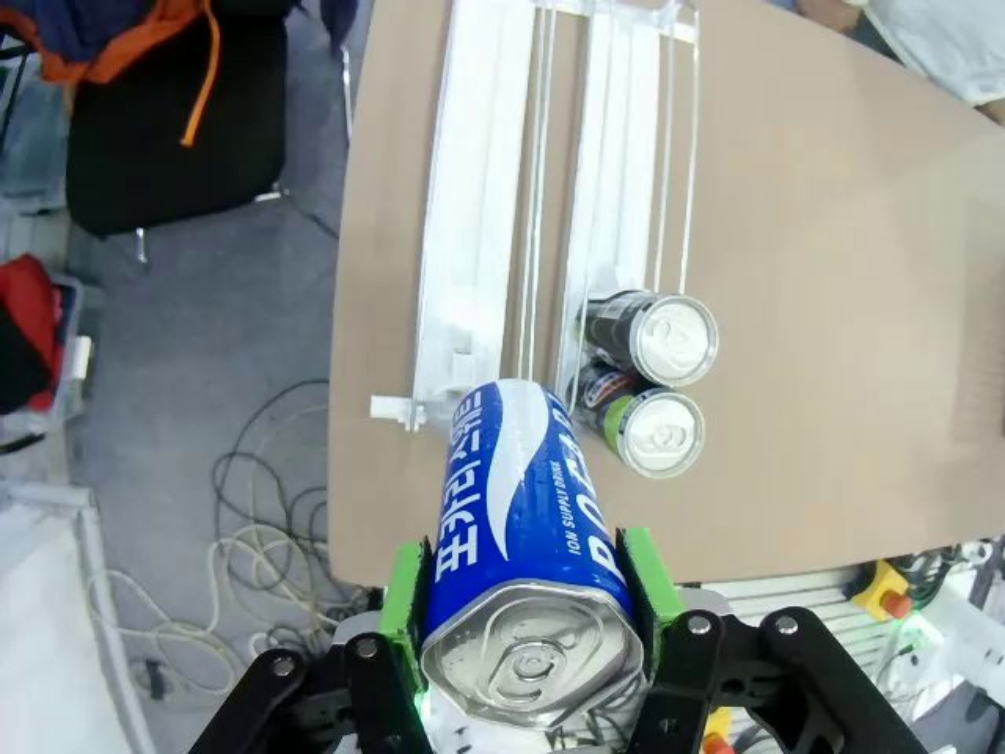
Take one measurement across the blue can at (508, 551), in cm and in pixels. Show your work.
Physical span ≈ 4.3 cm
Opposite edges: (438, 543), (616, 564)
Apparent span = √((616 − 438)² + (564 − 543)²) = 179 px
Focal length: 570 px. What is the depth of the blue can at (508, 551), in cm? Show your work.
Distance from the camera = focal length × physical span / apparent span = 570 × 4.3 / 179 = 13.7 cm
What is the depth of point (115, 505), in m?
1.28
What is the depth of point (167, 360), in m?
1.26
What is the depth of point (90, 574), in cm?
127.0
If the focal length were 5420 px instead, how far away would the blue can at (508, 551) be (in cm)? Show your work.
Distance from the camera = focal length × physical span / apparent span = 5420 × 4.3 / 179 = 130.2 cm
